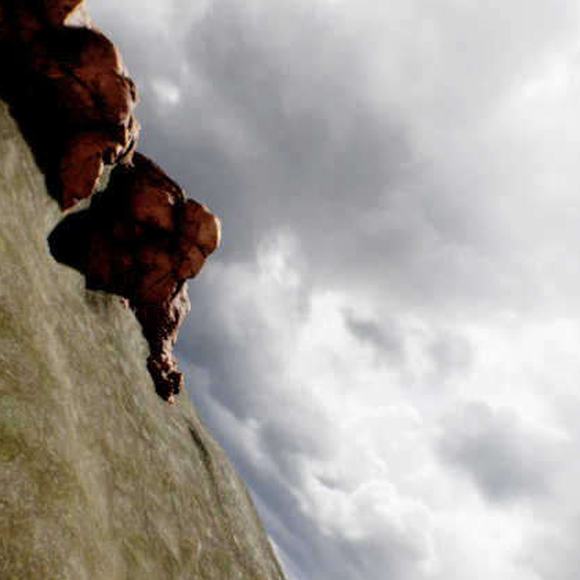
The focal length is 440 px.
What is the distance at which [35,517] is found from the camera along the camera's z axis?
8.79 metres

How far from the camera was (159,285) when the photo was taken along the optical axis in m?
28.3

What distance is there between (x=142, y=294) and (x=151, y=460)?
11.6 metres

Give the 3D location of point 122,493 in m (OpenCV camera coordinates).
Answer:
(-6.28, 7.56, 15.51)

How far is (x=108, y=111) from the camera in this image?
19911mm

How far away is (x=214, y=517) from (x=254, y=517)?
44.8 metres

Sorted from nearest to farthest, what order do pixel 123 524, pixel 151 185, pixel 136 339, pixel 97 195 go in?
pixel 123 524, pixel 97 195, pixel 136 339, pixel 151 185

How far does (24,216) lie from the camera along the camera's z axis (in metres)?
15.9

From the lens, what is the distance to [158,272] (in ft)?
90.5

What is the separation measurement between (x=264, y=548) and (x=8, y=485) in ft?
188

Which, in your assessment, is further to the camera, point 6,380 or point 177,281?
point 177,281

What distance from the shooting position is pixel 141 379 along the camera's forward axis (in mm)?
23299

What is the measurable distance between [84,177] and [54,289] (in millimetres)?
5794

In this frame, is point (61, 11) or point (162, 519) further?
point (61, 11)

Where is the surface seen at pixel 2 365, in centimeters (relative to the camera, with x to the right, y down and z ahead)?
(-680, 179, 1002)

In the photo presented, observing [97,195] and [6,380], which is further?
[97,195]

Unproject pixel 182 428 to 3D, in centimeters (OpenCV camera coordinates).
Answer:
(-679, 869, 2652)

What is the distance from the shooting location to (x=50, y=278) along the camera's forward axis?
55.4 ft

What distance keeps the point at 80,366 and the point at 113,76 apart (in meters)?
12.6

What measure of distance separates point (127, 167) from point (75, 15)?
9.09 m

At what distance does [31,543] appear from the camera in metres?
8.26

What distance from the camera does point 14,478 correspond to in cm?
870

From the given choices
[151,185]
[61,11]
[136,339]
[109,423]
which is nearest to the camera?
[109,423]
